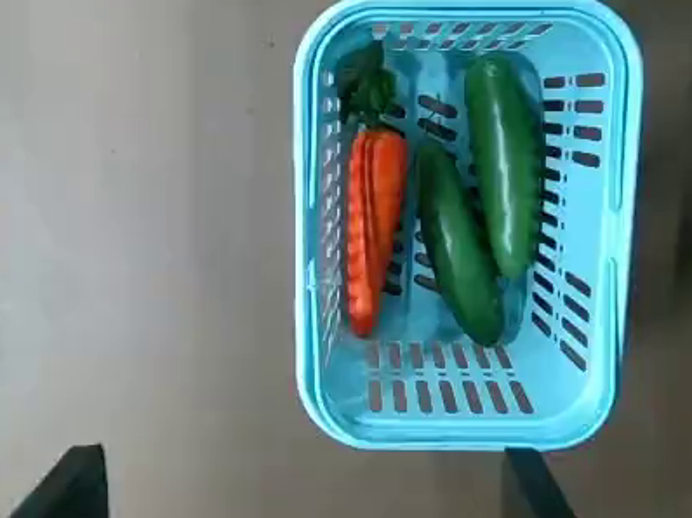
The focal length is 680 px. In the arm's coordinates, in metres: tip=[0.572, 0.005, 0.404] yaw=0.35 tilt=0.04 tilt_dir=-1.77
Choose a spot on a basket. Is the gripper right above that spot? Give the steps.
Basket: pixel (411, 388)
Where the gripper would land: (347, 216)
Error right in the picture ≈ 0.045 m
Error up in the picture ≈ -0.115 m
Picture right, in the arm's axes = (cos(yaw), sin(yaw)) = (cos(0.35), sin(0.35)) = (0.939, 0.343)
Picture up, in the arm's axes = (-sin(yaw), cos(yaw)) = (-0.343, 0.939)
Move = error right * picture right + error up * picture up = 0.045 * (0.939, 0.343) + (-0.115) * (-0.343, 0.939) = (0.082, -0.093) m
Target = tip + move = (0.572, 0.005) + (0.082, -0.093) = (0.654, -0.088) m
Length of the move = sqrt(0.082^2 + (-0.093)^2) = 0.124 m
Lined up (within 0.02 m)? 0.124 >= 0.02, so no
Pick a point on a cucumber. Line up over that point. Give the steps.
Cucumber: pixel (461, 263)
Where the gripper would land: (347, 216)
Error right in the picture ≈ 0.084 m
Error up in the picture ≈ -0.030 m
Picture right, in the arm's axes = (cos(yaw), sin(yaw)) = (cos(0.35), sin(0.35)) = (0.939, 0.343)
Picture up, in the arm's axes = (-sin(yaw), cos(yaw)) = (-0.343, 0.939)
Move = error right * picture right + error up * picture up = 0.084 * (0.939, 0.343) + (-0.030) * (-0.343, 0.939) = (0.089, 0.001) m
Target = tip + move = (0.572, 0.005) + (0.089, 0.001) = (0.661, 0.006) m
Length of the move = sqrt(0.089^2 + 0.001^2) = 0.089 m
Lined up before the move (within 0.02 m)? 0.089 >= 0.02, so no
